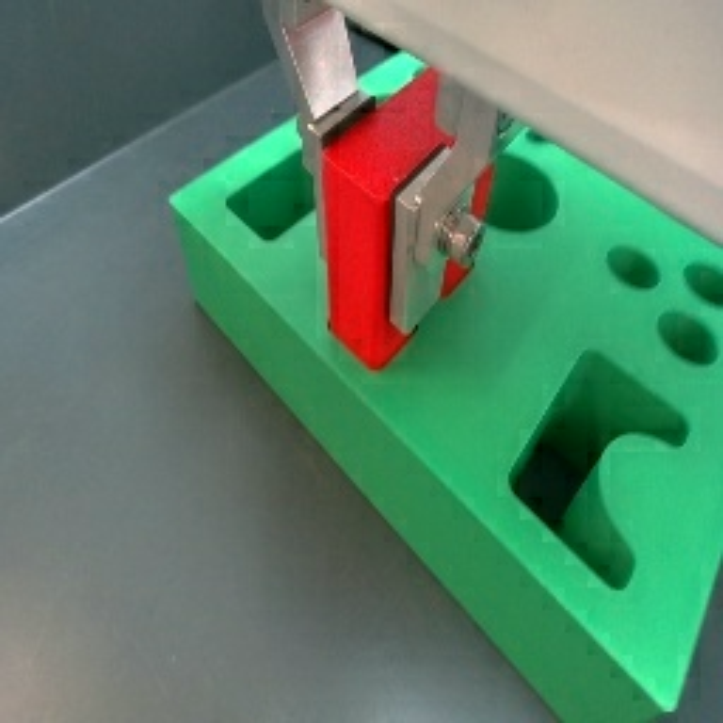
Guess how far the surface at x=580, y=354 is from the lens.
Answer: Approx. 6.2 inches.
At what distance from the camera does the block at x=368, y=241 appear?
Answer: Approx. 4.8 inches.
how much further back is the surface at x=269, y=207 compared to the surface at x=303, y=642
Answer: Approx. 2.8 inches.
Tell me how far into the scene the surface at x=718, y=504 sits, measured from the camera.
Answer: Approx. 5.1 inches.
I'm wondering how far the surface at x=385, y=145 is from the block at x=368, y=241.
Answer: Approx. 0.8 inches.
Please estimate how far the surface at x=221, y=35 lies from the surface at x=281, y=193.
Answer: Approx. 7.3 inches.
